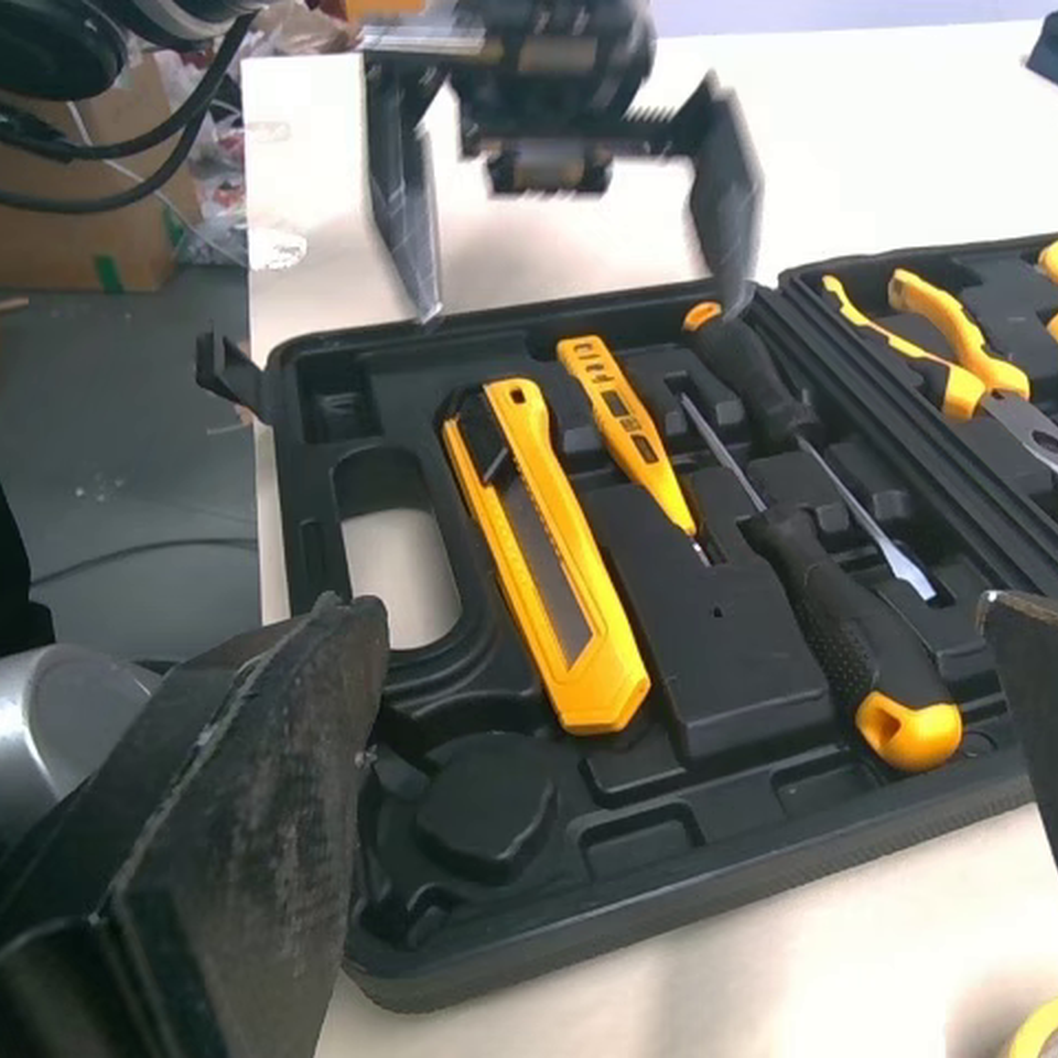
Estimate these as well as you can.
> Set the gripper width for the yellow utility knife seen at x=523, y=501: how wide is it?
~0.027 meters
